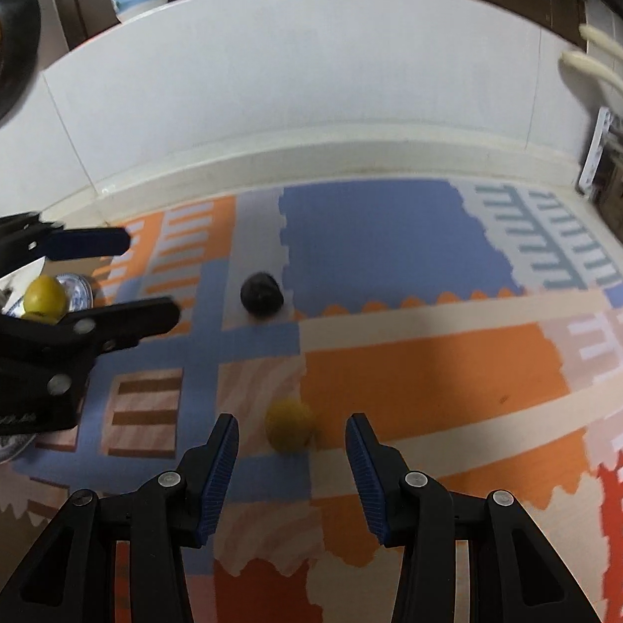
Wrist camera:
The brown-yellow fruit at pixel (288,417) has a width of 2.5 centimeters.
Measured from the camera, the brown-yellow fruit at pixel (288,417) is 14.6 centimeters away.
